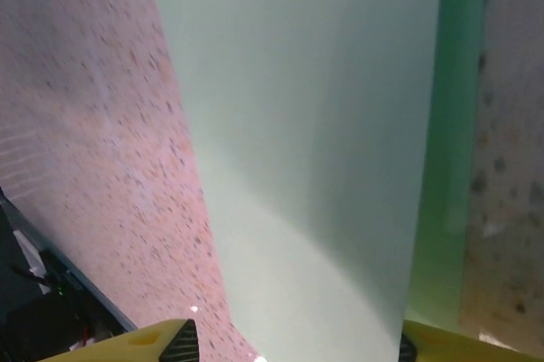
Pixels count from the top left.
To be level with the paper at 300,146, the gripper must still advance 33 millimeters.
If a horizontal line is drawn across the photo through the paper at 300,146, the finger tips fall below it.
